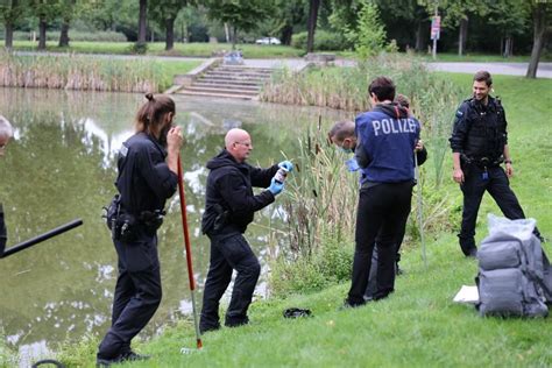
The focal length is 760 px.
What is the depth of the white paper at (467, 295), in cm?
543.4
